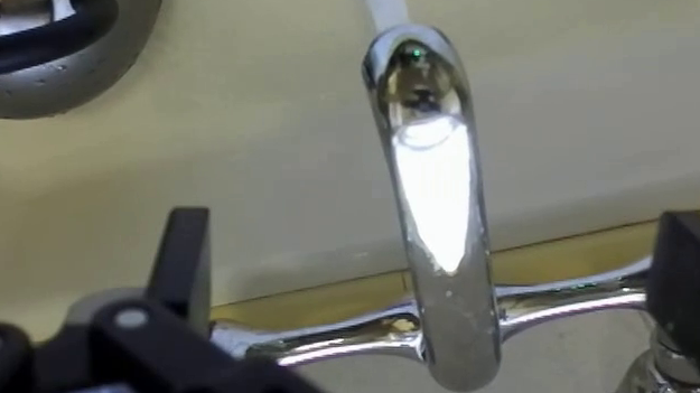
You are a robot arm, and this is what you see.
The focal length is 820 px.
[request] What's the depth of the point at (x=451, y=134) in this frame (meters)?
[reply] 0.236
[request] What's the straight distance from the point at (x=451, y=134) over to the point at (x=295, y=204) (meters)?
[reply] 0.358
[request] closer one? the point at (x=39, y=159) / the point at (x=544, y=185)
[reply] point at (x=544, y=185)
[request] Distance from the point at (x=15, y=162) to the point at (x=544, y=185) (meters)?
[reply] 0.397
